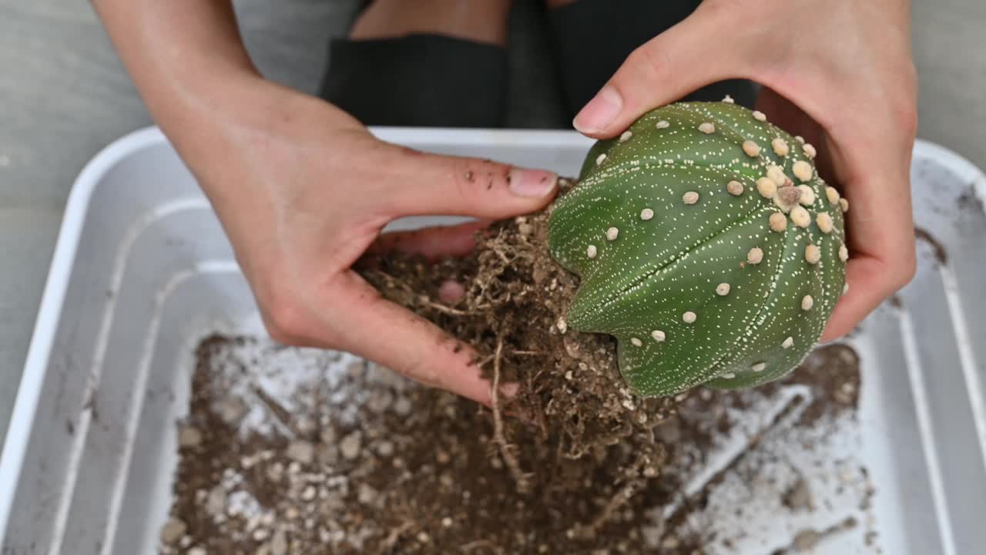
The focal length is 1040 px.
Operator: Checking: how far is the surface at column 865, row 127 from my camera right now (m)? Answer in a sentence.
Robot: The surface at column 865, row 127 sits about 0.43 m away.
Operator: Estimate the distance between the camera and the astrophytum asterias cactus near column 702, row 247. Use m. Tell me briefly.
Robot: Around 0.36 m.
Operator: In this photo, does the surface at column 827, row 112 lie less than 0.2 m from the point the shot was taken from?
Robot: No
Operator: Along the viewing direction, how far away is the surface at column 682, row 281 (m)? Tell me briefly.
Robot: 0.36 m from the camera.
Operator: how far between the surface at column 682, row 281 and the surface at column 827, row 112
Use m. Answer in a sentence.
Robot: They're about 0.12 m apart.
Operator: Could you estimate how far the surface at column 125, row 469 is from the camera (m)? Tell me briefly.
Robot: Around 0.54 m.
